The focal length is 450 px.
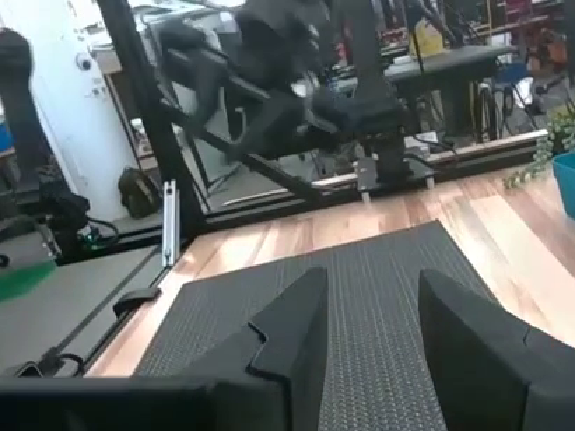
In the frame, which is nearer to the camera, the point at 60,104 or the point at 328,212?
the point at 328,212

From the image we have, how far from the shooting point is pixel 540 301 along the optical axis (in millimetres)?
378

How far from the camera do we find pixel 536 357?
0.201 ft

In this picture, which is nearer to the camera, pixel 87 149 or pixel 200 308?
pixel 200 308

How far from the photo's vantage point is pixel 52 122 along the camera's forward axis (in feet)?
12.20

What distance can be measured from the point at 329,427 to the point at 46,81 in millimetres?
4062

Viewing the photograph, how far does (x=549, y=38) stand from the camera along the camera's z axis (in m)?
3.56

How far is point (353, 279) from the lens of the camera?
51.5 cm

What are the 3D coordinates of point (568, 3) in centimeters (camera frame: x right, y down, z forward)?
(226.1, -170.8, 340.2)

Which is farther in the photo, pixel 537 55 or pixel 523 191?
pixel 537 55

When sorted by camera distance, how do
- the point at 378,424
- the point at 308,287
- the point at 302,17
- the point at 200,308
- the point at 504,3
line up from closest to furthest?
the point at 308,287 → the point at 378,424 → the point at 302,17 → the point at 200,308 → the point at 504,3

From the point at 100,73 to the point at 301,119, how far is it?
162.96 inches

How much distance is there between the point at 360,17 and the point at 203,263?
438 mm

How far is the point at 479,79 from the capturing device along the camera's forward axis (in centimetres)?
109.9

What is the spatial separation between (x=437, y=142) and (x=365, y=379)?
0.55 m

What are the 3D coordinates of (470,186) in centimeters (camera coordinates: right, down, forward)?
(28.1, -4.4, 67.2)

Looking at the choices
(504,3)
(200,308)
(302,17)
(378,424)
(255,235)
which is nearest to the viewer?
(378,424)

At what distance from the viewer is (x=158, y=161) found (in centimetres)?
78.1

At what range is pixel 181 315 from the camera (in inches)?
22.00

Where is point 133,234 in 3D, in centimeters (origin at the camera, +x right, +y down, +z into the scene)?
(-28.6, 3.5, 88.9)

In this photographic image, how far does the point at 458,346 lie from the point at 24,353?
9.376ft

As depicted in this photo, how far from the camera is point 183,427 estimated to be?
3.8 cm

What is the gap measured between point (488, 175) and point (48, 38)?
13.079 ft
